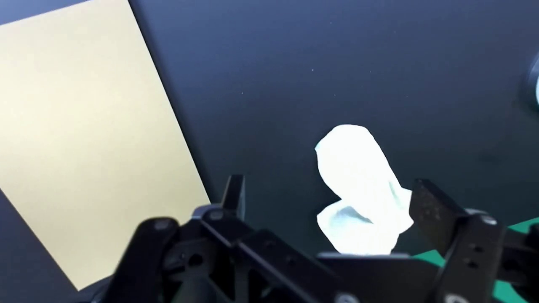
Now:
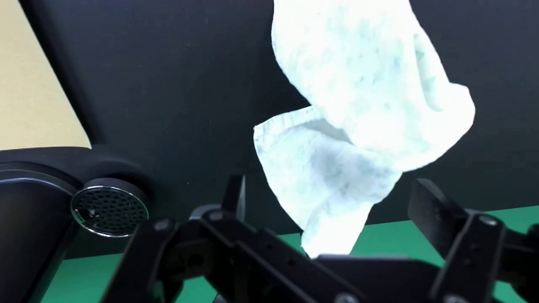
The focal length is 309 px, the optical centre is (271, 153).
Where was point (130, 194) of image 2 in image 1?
hidden
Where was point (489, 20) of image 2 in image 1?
[429, 136]
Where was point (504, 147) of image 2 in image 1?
[468, 195]
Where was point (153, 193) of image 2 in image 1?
hidden
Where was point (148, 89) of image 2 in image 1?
[255, 205]
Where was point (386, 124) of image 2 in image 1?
[386, 215]
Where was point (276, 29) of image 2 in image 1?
[321, 167]
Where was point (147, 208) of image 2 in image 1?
hidden
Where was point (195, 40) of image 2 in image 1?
[279, 177]
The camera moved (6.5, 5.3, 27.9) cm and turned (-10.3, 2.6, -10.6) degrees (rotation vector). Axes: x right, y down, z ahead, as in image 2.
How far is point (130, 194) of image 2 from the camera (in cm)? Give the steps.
Match in image 1: hidden, so can't triangulate
Estimated depth ≈ 37.0 cm
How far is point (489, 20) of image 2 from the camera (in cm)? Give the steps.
Match in image 1: (429, 136)
Lens distortion: small
With the camera's turn undone = (429, 136) rotated by (10.3, -2.6, 10.6) degrees = (420, 109)
Disparity in y = 109 − 20 = 89 px
Pixels from centre = 109 − 153 = -44 px
Depth = (focal length × move down − pixels from centre × move ahead) / disparity = (309 × 5.3 − (-44) × 27.9) / 89 = (1637.7 − (-1227.6)) / 89 = 2865.3 / 89 = 32.2 cm
